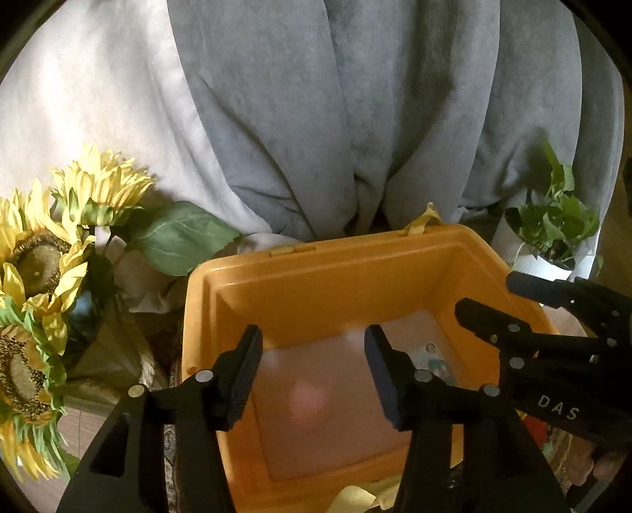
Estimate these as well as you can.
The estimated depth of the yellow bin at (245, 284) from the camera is 8 inches.
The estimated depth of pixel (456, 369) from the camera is 10 inches.
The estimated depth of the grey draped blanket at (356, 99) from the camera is 7 inches.
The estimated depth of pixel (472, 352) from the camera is 9 inches.
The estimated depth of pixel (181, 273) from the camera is 7 inches.
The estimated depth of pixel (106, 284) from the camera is 5 inches.
